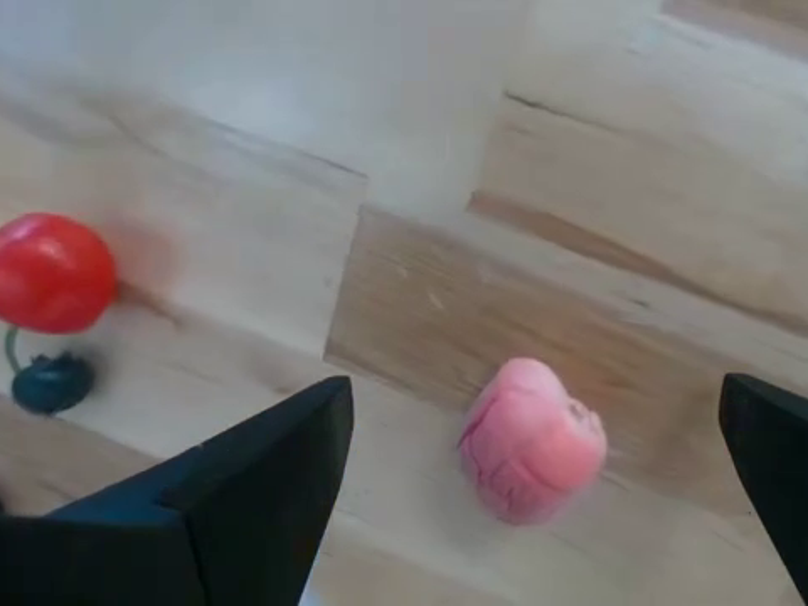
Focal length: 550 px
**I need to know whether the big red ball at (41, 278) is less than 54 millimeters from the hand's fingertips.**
no

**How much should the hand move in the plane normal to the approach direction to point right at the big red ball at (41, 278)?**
102 millimeters to the left and 22 millimeters up

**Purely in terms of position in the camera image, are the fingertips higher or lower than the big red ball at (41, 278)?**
lower

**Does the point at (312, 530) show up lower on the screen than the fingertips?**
yes

